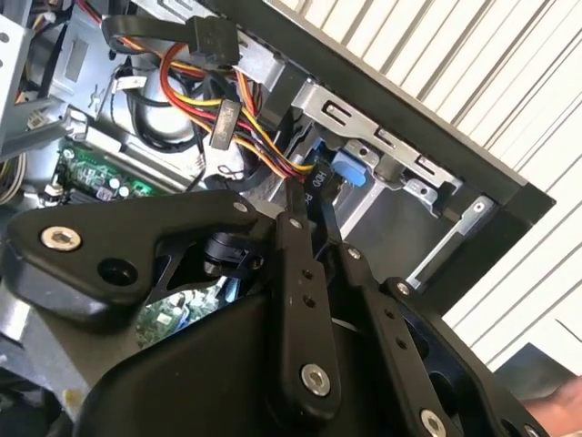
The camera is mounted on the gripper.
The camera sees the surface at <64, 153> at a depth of 300 mm.
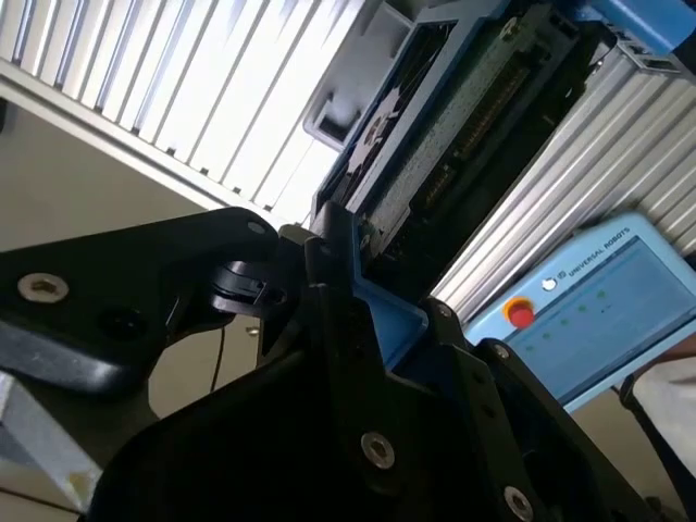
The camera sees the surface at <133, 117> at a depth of 445 mm.
